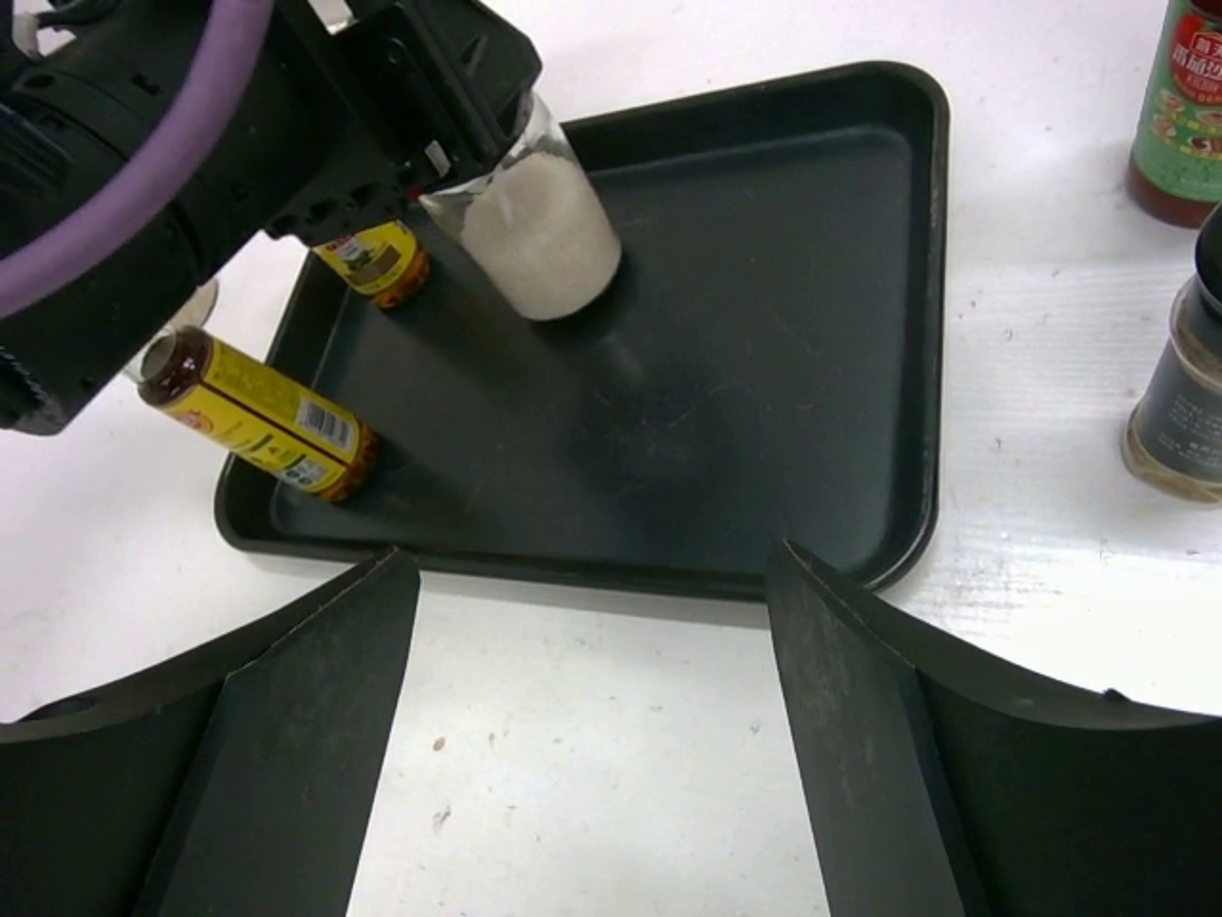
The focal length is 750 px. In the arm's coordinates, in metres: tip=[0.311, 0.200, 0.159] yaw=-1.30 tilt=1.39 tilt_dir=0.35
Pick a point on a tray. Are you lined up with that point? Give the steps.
Tray: at (739, 402)
Where the gripper would land if it went straight down: (765, 693)
Offset right in the picture ≈ 0.004 m
Offset up in the picture ≈ 0.116 m
Picture right, in the arm's axes = (cos(yaw), sin(yaw)) = (cos(-1.30), sin(-1.30)) = (0.267, -0.964)
Picture up, in the arm's axes = (-sin(yaw), cos(yaw)) = (0.964, 0.267)
Move = offset right × picture right + offset up × picture up = 0.004 × (0.267, -0.964) + 0.116 × (0.964, 0.267) = (0.113, 0.027) m
Target = tip + move = (0.311, 0.200) + (0.113, 0.027) = (0.424, 0.227) m
Length of the move = √(0.113² + 0.027²) = 0.116 m
Lined up (within 0.02 m)? 0.116 ≥ 0.02, so no
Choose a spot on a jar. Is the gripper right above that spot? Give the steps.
Jar: at (531, 224)
Where the gripper would land if it went straight down: (765, 693)
Offset right in the picture ≈ -0.062 m
Offset up in the picture ≈ 0.187 m
Picture right, in the arm's axes = (cos(yaw), sin(yaw)) = (cos(-1.30), sin(-1.30)) = (0.267, -0.964)
Picture up, in the arm's axes = (-sin(yaw), cos(yaw)) = (0.964, 0.267)
Move = offset right × picture right + offset up × picture up = -0.062 × (0.267, -0.964) + 0.187 × (0.964, 0.267) = (0.164, 0.110) m
Target = tip + move = (0.311, 0.200) + (0.164, 0.110) = (0.475, 0.310) m
Length of the move = √(0.164² + 0.110²) = 0.197 m
Lined up (within 0.02 m)? 0.197 ≥ 0.02, so no
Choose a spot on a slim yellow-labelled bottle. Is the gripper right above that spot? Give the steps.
Slim yellow-labelled bottle: at (277, 425)
Where the gripper would land if it went straight down: (765, 693)
Offset right in the picture ≈ -0.185 m
Offset up in the picture ≈ 0.120 m
Picture right, in the arm's axes = (cos(yaw), sin(yaw)) = (cos(-1.30), sin(-1.30)) = (0.267, -0.964)
Picture up, in the arm's axes = (-sin(yaw), cos(yaw)) = (0.964, 0.267)
Move = offset right × picture right + offset up × picture up = -0.185 × (0.267, -0.964) + 0.120 × (0.964, 0.267) = (0.066, 0.210) m
Target = tip + move = (0.311, 0.200) + (0.066, 0.210) = (0.377, 0.410) m
Length of the move = √(0.066² + 0.210²) = 0.220 m
Lined up (within 0.02 m)? 0.220 ≥ 0.02, so no
